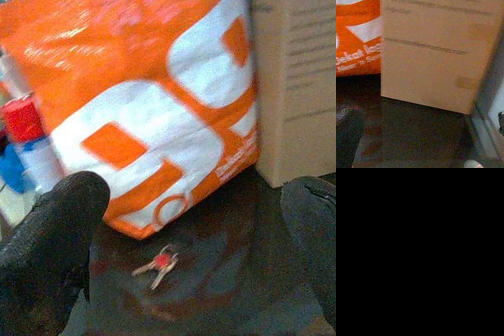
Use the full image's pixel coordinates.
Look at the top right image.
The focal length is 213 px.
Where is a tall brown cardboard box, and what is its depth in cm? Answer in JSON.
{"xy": [446, 31], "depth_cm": 31.3}
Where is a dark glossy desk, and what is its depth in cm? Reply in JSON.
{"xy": [405, 146], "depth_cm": 33.5}
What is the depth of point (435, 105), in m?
0.403
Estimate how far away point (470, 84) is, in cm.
36.2
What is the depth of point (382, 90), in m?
0.406
